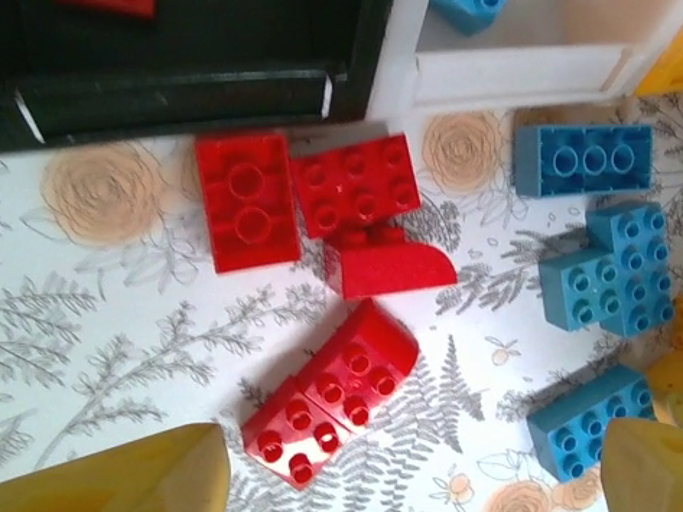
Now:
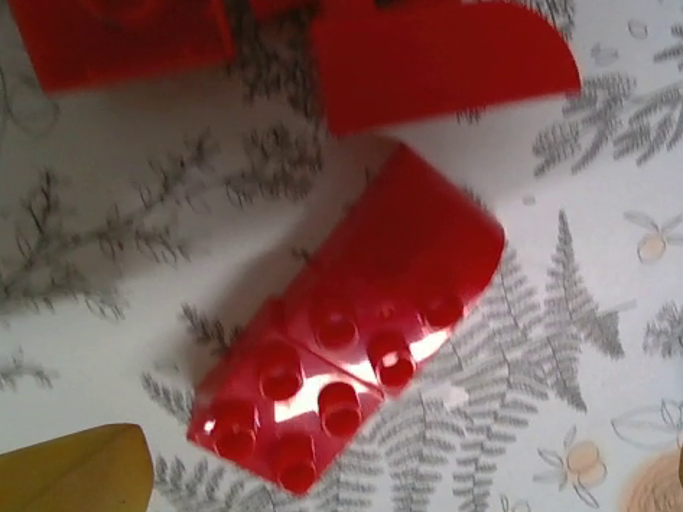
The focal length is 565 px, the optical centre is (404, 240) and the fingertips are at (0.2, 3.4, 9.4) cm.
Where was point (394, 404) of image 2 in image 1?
[351, 442]
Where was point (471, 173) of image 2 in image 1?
[403, 313]
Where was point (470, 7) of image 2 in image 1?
[408, 246]
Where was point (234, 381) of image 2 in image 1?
[272, 420]
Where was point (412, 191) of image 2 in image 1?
[373, 323]
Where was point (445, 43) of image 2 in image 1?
[397, 262]
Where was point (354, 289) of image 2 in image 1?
[340, 371]
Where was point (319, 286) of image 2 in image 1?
[321, 369]
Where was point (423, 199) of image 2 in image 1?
[379, 328]
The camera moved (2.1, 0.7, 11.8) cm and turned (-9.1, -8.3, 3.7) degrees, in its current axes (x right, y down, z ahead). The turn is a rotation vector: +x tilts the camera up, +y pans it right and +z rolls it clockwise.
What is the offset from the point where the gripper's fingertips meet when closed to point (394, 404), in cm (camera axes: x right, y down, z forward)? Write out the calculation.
Match in image 1: (351, 442)
Lens distortion: small
Corrected for the turn = (351, 442) rotated by (9.1, 8.3, -3.7) degrees = (443, 345)
Parallax in y = 345 − 404 = -59 px
Pixels from centre = 345 − 240 = 105 px
Depth = (focal length × move down − pixels from centre × move ahead) / parallax = (565 × 0.7 − 105 × 11.8) / (-59) = (395.5 − 1239) / (-59) = -843.5 / (-59) = 14.3 cm
Right of the camera = (x − centre x) × depth / focal length = (394 − 404) × 14.3 / 565 = -0.3 cm
Down from the camera = (y − centre y) × depth / focal length = (404 − 240) × 14.3 / 565 = 4.2 cm
Offset = (right, down, depth) − fingertips = (-0.3, 4.2, 14.3) − (0.2, 3.4, 9.4) = (-0.5, 0.8, 4.9) cm
Would the fingertips close on that exact spot? no
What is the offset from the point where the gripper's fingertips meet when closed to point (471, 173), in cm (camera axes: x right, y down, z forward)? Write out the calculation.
Match in image 1: (403, 313)
Lens distortion: small
Corrected for the turn = (403, 313) rotated by (9.1, 8.3, -3.7) degrees = (487, 220)
Parallax in y = 220 − 173 = 47 px
Pixels from centre = 220 − 240 = -20 px
Depth = (focal length × move down − pixels from centre × move ahead) / parallax = (565 × 0.7 − (-20) × 11.8) / 47 = (395.5 − (-236)) / 47 = 631.5 / 47 = 13.4 cm
Right of the camera = (x − centre x) × depth / focal length = (471 − 404) × 13.4 / 565 = 1.6 cm
Down from the camera = (y − centre y) × depth / focal length = (173 − 240) × 13.4 / 565 = -1.6 cm
Offset = (right, down, depth) − fingertips = (1.6, -1.6, 13.4) − (0.2, 3.4, 9.4) = (1.4, -5.0, 4.0) cm
Would the fingertips close on that exact spot? no
